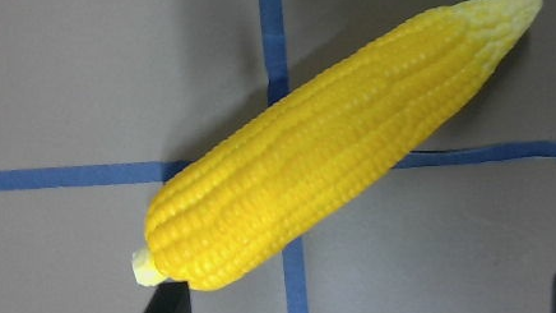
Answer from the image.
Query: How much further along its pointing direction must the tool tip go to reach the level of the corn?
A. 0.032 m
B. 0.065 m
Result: B.
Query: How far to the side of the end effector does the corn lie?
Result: Left: 0.007 m
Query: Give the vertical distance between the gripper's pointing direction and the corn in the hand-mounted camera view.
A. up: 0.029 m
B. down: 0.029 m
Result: A.
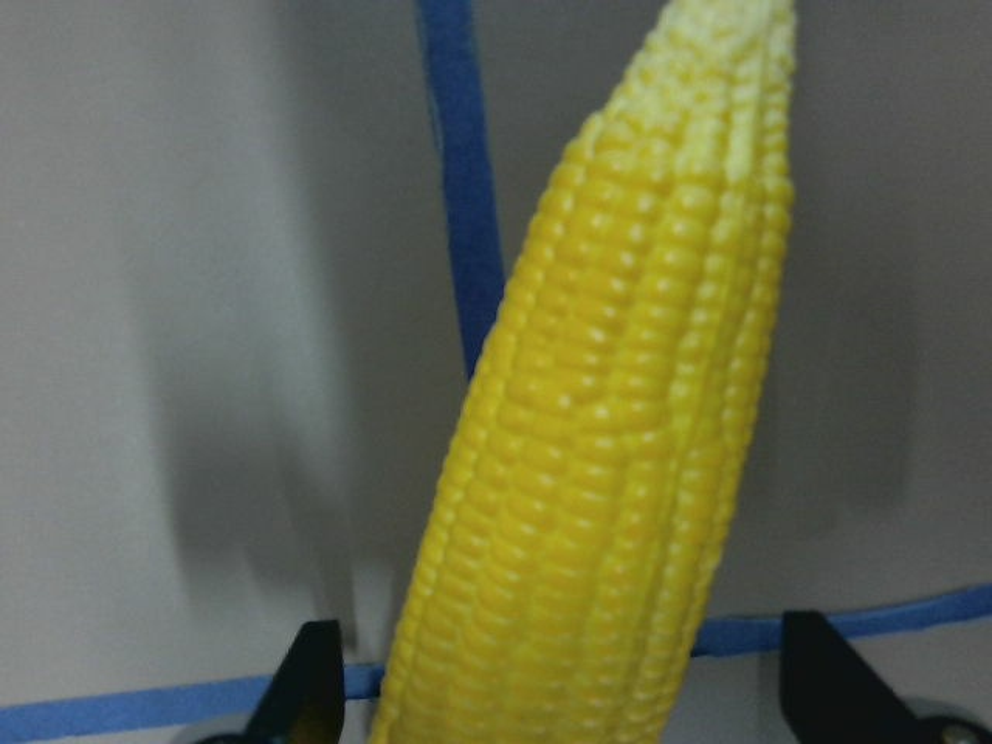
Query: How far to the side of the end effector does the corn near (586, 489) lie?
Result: Right: 0.001 m
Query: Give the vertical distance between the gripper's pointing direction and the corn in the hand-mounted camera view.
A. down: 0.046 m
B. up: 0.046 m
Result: B.
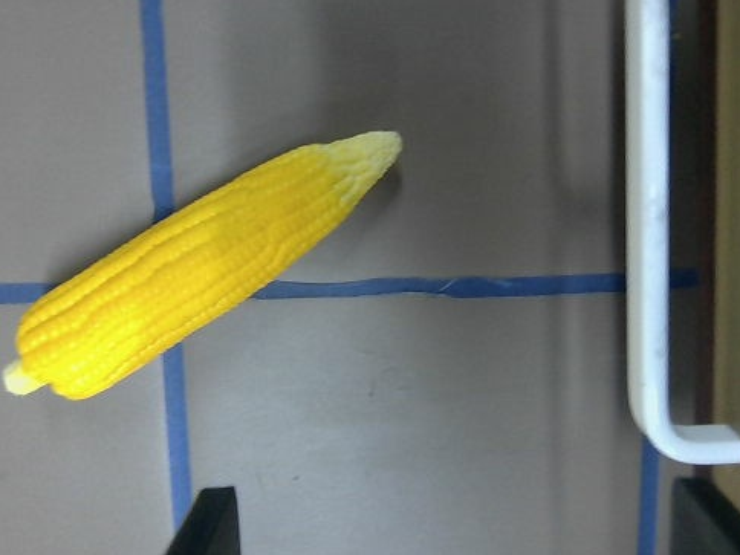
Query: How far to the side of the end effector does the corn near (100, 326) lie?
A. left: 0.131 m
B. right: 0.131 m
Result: A.
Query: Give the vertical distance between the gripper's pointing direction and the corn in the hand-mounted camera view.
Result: Up: 0.010 m
